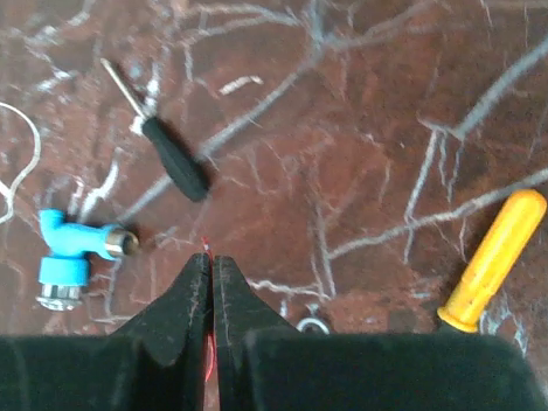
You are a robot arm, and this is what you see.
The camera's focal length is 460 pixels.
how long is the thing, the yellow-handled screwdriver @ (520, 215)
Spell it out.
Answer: three inches
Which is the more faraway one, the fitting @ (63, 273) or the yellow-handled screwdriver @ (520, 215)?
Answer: the fitting
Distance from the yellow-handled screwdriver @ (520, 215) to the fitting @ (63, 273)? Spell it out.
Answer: twelve inches
